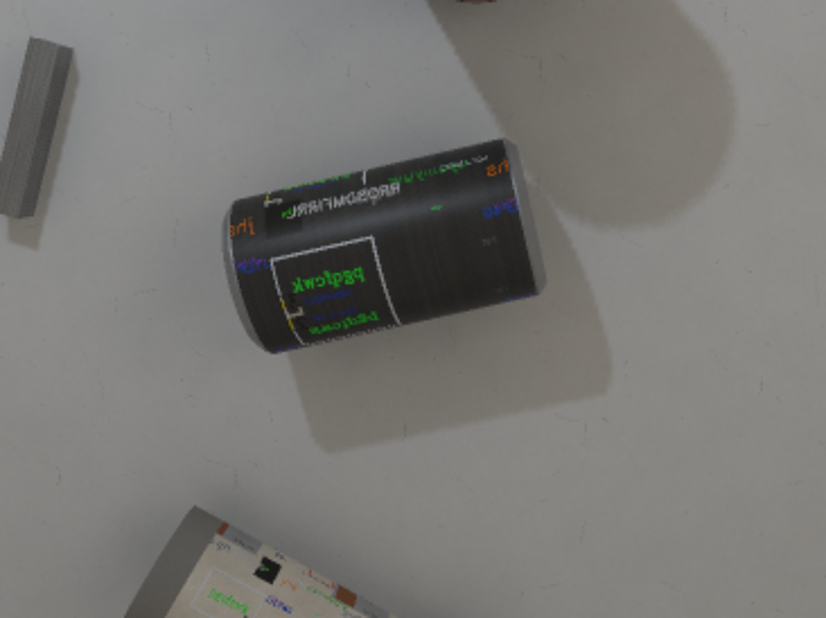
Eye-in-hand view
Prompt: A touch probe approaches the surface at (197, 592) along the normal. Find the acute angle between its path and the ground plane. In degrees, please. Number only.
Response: 61

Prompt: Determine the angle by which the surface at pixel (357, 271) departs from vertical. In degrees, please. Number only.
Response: 84

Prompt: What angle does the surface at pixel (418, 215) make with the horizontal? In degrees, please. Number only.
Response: 22

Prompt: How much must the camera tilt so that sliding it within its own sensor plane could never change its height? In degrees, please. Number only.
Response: 11

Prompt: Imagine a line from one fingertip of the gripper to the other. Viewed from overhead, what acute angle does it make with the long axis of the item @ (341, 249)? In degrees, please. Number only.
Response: 15

